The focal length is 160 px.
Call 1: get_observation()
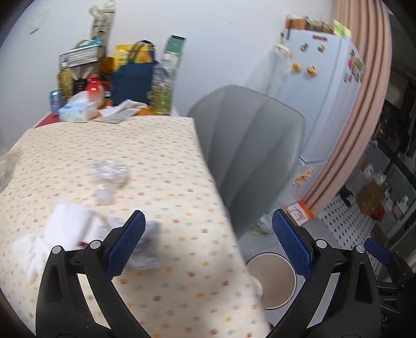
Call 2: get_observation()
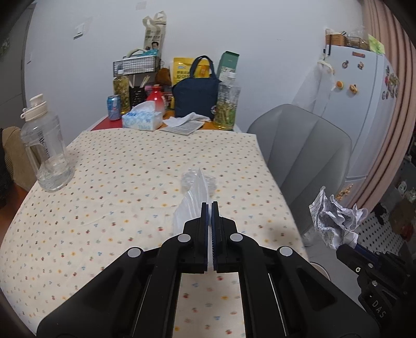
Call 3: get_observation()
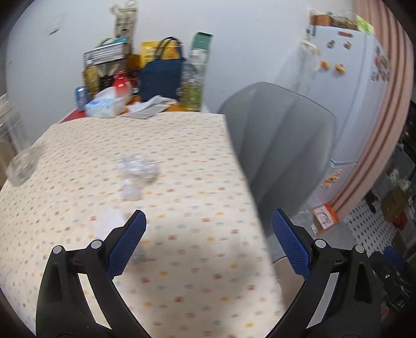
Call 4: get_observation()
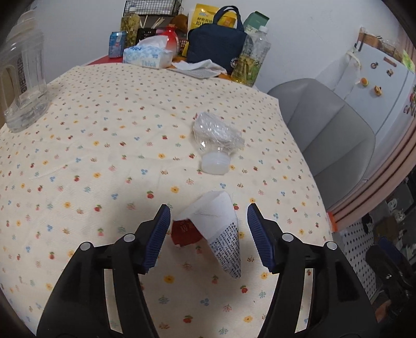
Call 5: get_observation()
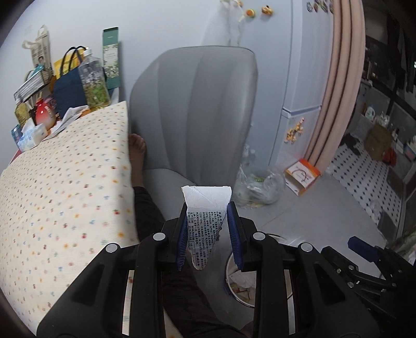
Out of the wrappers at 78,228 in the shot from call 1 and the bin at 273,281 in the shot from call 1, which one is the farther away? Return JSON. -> {"result": "bin"}
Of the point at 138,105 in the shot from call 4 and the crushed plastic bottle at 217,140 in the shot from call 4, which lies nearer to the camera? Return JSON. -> {"result": "crushed plastic bottle at 217,140 in the shot from call 4"}
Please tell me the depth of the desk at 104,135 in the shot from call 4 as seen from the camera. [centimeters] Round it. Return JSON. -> {"result_cm": 18}
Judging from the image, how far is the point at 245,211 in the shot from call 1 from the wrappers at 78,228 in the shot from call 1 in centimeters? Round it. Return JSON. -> {"result_cm": 51}
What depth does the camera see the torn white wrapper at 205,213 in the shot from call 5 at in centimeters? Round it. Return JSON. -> {"result_cm": 11}
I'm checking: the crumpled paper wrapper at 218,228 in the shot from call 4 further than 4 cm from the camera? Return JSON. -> {"result": true}
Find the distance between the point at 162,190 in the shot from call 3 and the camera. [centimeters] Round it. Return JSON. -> {"result_cm": 26}
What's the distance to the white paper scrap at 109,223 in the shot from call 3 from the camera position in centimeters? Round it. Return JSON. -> {"result_cm": 16}
